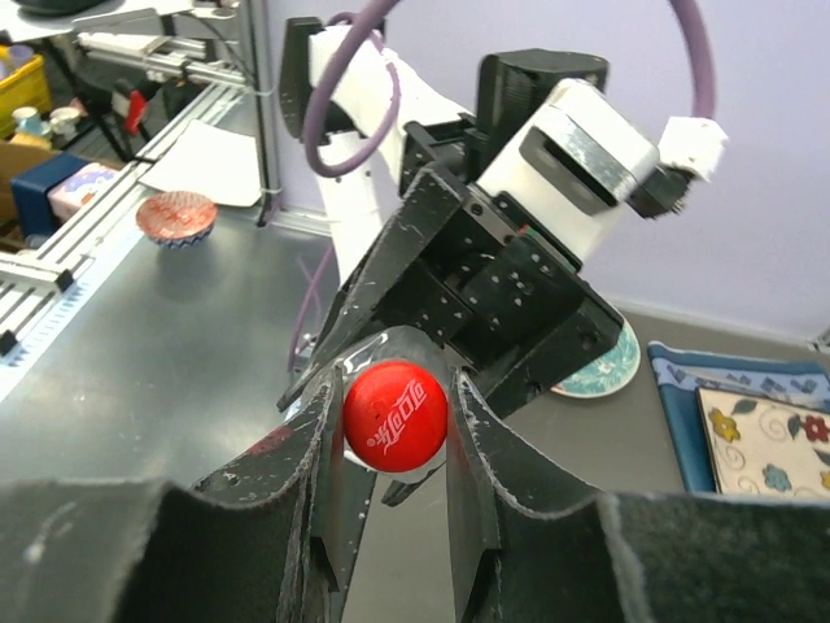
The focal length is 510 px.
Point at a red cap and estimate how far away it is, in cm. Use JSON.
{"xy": [396, 409], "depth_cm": 13.5}
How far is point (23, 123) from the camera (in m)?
2.191
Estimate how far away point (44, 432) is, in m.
0.595
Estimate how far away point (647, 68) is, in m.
0.657
